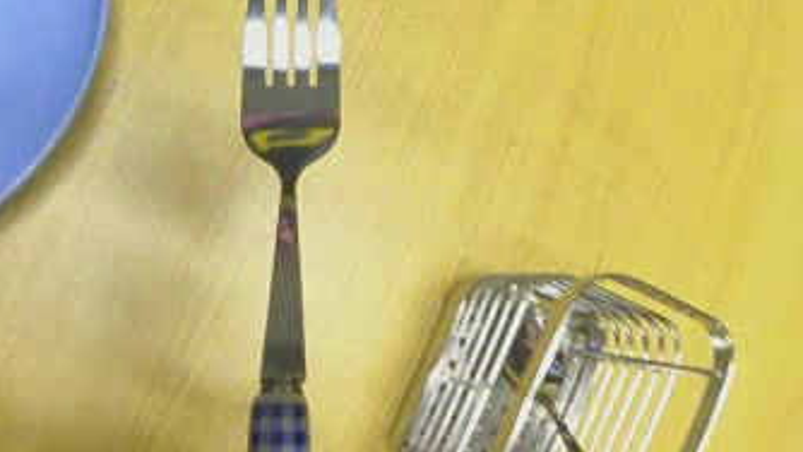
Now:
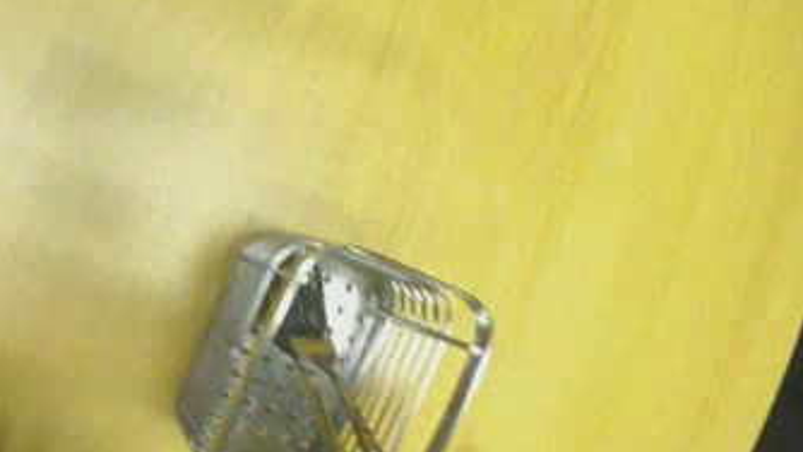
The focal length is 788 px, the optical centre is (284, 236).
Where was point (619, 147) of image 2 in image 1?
[786, 186]
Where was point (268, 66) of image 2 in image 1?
[475, 108]
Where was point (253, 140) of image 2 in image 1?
[465, 182]
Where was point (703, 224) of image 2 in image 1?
out of view
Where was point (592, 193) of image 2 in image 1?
[766, 231]
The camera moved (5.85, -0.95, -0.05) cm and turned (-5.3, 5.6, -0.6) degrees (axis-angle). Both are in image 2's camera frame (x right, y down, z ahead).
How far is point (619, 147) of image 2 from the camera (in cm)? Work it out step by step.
Match in image 1: (786, 186)
Lens distortion: too large to triangulate
Estimated depth ≈ 37.7 cm
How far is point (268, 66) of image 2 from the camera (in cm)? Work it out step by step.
Match in image 1: (475, 108)
Lens distortion: too large to triangulate
Estimated depth ≈ 33.3 cm
